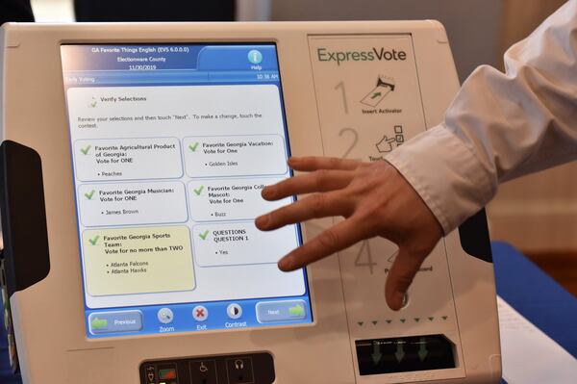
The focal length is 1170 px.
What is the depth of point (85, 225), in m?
1.142
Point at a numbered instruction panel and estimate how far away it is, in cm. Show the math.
Location: (369, 135)
Edges: (358, 37), (404, 369)
Size in the image = √((404 − 358)² + (369 − 37)²) = 335 px
True size ≈ 35.0 cm
Distance = focal length × true size ÷ size in the image = 1170 × 35.0 ÷ 335 = 122.2 cm
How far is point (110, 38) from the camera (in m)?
1.194
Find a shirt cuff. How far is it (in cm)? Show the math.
Location: (445, 175)
Edges: (410, 140), (479, 210)
Size in the image = √((479 − 410)² + (210 − 140)²) = 98 px
True size ≈ 9.5 cm
Distance = focal length × true size ÷ size in the image = 1170 × 9.5 ÷ 98 = 113.4 cm
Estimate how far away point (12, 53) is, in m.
1.165
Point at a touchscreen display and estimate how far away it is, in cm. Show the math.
Location: (179, 188)
Edges: (156, 46), (205, 329)
Size in the image = √((205 − 156)² + (329 − 46)²) = 287 px
True size ≈ 28.5 cm
Distance = focal length × true size ÷ size in the image = 1170 × 28.5 ÷ 287 = 116.2 cm
